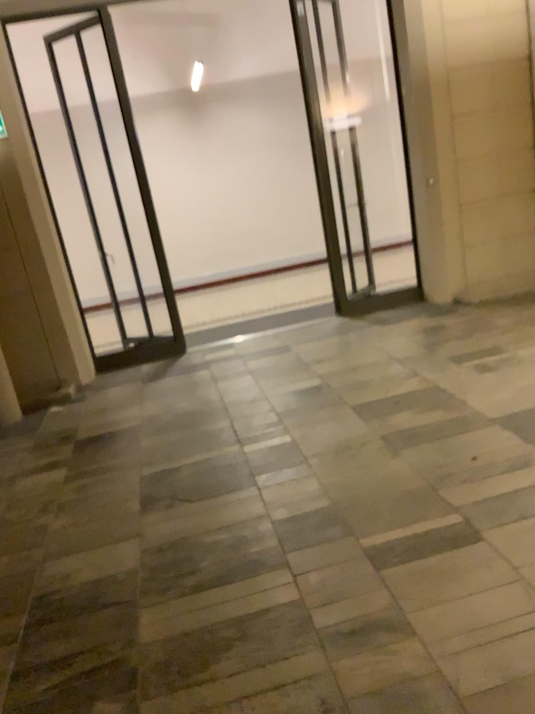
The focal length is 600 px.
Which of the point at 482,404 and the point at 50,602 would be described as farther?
the point at 482,404

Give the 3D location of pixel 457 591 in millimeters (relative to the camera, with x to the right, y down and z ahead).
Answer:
(664, 842, 2080)

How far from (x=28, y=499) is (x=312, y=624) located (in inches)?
78.2

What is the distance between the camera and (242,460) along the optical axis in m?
3.37

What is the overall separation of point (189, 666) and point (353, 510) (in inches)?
39.6

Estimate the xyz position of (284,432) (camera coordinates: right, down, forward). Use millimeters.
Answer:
(109, 505, 3631)

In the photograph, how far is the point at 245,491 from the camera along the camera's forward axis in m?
3.03

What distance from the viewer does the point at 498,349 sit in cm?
433

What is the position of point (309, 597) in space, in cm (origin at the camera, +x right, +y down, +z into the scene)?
(16, 90, 218)

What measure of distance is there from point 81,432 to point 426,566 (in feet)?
9.09

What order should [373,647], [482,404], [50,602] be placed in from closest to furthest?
[373,647]
[50,602]
[482,404]

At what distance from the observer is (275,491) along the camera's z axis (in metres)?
2.97

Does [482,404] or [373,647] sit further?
[482,404]

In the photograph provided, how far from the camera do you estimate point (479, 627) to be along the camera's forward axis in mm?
1911

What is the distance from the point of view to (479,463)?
287 cm

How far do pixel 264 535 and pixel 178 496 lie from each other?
651mm

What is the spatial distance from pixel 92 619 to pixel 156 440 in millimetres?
1623

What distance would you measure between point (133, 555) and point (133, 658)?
2.02 feet

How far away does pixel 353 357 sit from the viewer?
15.5 feet

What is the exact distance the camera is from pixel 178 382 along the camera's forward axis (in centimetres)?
490

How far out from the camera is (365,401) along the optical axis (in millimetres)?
3852

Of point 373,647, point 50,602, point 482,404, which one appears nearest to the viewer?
point 373,647
